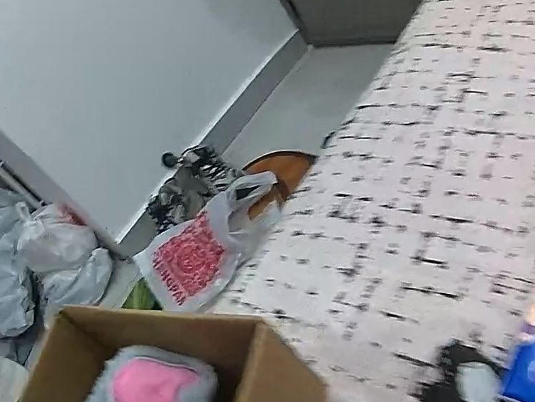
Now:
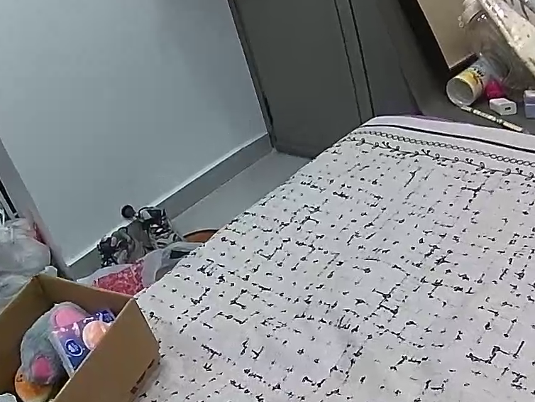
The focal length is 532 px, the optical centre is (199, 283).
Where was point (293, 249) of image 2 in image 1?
[471, 144]
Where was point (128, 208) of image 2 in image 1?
[168, 156]
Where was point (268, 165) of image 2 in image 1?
[313, 63]
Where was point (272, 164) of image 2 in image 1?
[318, 61]
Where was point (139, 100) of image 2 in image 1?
[142, 30]
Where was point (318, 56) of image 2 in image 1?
out of view
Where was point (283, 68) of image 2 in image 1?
out of view
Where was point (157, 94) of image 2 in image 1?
[161, 18]
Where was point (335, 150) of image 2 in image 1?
out of view
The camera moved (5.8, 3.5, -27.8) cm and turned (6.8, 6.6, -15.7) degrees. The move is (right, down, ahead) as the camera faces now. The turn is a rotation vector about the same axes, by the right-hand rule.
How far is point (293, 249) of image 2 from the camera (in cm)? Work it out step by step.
Match in image 1: (471, 144)
Lens distortion: too large to triangulate
Depth ≈ 65.5 cm
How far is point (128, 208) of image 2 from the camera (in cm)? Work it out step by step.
Match in image 1: (168, 156)
Lens distortion: small
Corrected for the turn = (168, 156) rotated by (-6.8, -6.6, 15.7) degrees = (135, 208)
Disparity in x = 135 − 128 = 7 px, too small to triangulate
Depth ≈ 169.6 cm
